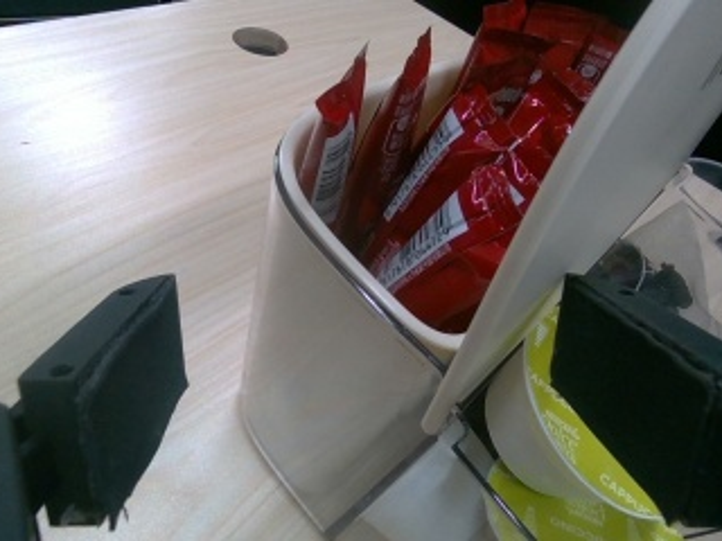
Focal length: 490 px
<question>Compute the norm of the vector from the surface at column 251, row 359 to the white box located at column 314, row 373. Measure in mm. Answer in JSON.</question>
<answer>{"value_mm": 50}</answer>
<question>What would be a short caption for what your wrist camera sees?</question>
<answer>Container of sachets on a table</answer>
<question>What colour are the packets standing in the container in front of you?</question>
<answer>Red</answer>
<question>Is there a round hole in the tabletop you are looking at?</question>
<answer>Yes, there is</answer>
<question>The surface at column 131, row 183 nearer to the lens than the white box located at column 314, row 373? Answer in JSON.</question>
<answer>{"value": false}</answer>
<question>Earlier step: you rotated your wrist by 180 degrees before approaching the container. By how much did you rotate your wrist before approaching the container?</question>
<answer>180 degrees</answer>
